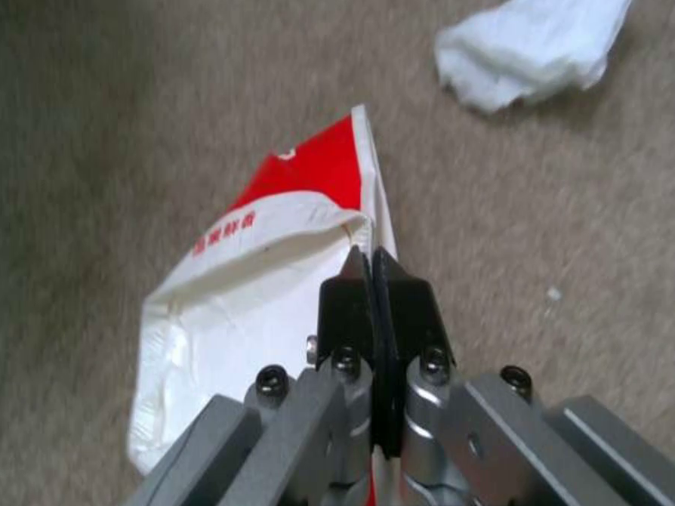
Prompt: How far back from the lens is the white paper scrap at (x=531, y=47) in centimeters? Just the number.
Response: 19

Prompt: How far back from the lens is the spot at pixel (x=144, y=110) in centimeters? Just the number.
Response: 21

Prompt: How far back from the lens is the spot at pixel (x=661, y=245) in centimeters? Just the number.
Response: 17

